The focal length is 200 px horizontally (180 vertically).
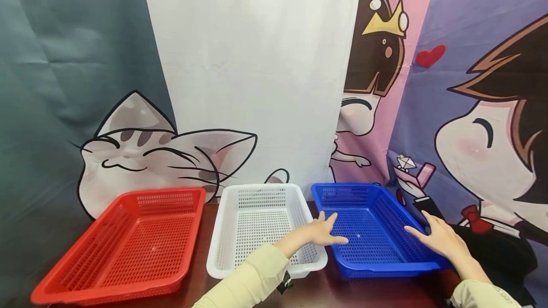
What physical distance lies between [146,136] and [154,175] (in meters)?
0.16

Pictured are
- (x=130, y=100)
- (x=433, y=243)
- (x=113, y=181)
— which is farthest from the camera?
(x=113, y=181)

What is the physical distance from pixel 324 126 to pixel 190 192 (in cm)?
50.5

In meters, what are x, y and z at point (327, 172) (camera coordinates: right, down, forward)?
(0.191, 0.073, 0.733)

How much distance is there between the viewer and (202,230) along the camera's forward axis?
24.98 inches

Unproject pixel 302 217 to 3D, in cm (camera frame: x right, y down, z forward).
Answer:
(8.3, 21.3, 60.9)

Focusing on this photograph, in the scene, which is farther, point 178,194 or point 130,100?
point 178,194

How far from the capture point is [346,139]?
690 millimetres

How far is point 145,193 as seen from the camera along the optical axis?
25.86 inches

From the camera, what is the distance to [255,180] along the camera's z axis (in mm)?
734

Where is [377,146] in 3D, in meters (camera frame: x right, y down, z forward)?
(0.342, -0.029, 0.665)

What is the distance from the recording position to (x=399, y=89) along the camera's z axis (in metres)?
0.62

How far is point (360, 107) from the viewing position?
59.6cm

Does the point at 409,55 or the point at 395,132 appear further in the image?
the point at 395,132

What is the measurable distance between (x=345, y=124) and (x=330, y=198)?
1.020ft

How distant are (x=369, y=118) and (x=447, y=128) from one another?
19.0 centimetres

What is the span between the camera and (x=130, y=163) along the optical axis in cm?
64.0

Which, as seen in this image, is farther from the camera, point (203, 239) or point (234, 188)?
point (234, 188)

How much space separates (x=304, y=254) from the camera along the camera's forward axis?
0.54 metres

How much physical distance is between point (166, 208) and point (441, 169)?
0.85m

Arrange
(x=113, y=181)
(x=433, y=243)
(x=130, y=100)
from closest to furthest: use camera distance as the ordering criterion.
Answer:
(x=433, y=243) → (x=130, y=100) → (x=113, y=181)

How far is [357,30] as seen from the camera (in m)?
0.52

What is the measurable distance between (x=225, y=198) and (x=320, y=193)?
1.097ft
